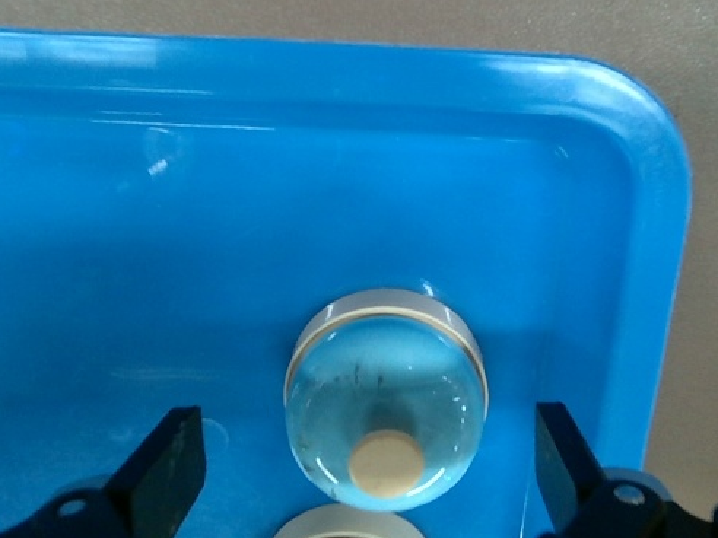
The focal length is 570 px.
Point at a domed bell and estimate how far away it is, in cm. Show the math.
Position in the image: (385, 395)
Endpoints: (385, 287), (385, 511)
Apparent size = 511 - 287 = 224 px
Real size ~ 6.3 cm
Distance from the camera = focal length * real size / apparent size = 570 * 6.3 / 224 = 16.0 cm
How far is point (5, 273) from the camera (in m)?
0.18
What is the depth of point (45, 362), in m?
0.19
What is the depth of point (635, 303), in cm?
15.0
